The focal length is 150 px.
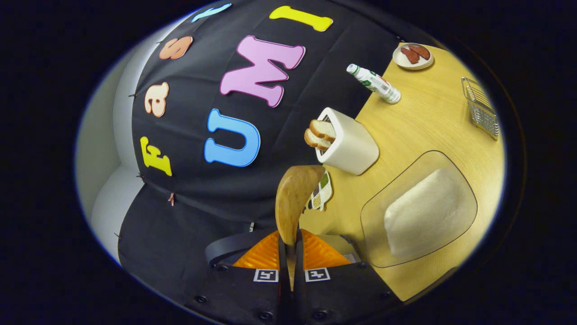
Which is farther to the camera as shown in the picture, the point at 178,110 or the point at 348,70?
the point at 178,110

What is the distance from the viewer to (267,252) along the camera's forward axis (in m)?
0.092

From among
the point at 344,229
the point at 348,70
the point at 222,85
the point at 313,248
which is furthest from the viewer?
the point at 222,85

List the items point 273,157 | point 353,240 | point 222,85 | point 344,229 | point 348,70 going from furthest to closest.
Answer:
point 273,157
point 222,85
point 344,229
point 353,240
point 348,70

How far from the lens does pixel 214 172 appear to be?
0.809 m

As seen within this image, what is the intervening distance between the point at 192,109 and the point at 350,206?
86.9 centimetres

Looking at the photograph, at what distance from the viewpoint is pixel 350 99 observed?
56.5 centimetres

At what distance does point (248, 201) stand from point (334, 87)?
0.921 m

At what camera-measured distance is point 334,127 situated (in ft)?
1.272

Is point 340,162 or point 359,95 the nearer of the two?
point 340,162

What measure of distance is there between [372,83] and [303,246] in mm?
447

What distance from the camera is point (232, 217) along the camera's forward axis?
3.207ft

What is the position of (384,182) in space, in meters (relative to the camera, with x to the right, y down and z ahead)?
(0.266, 0.052, 0.339)

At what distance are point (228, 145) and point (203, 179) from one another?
357mm

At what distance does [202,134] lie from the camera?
66.6cm

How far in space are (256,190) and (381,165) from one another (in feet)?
2.304

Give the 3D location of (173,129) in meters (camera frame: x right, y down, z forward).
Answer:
(-0.679, -0.242, 0.626)

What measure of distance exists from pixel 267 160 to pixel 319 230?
1.574 feet

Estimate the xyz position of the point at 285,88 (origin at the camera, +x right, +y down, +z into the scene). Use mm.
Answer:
(-16, -378, 551)

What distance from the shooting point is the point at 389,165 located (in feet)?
1.108

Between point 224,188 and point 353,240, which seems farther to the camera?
point 224,188

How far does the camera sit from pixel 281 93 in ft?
1.853

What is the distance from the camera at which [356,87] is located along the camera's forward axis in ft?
1.723
